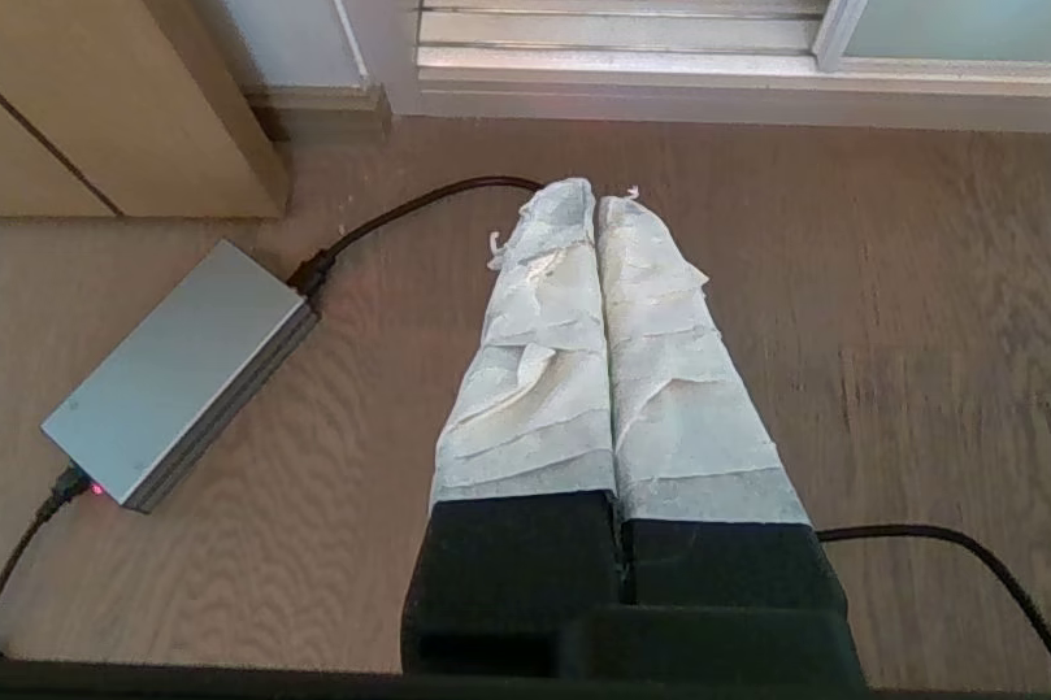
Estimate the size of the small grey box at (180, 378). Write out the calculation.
True size ≈ 20.7 cm
Edge pixels: (88, 475), (276, 279)
Size in the image = √((276 − 88)² + (475 − 279)²) = 272 px
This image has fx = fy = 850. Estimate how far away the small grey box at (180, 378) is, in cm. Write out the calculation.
Distance = focal length × true size / size in the image = 850 × 20.7 / 272 = 64.7 cm
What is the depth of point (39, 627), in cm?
66.5
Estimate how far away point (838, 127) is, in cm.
82.9
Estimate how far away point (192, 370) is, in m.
0.689
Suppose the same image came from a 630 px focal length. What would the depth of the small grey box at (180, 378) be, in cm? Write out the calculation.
Distance = focal length × true size / size in the image = 630 × 20.7 / 272 = 47.9 cm
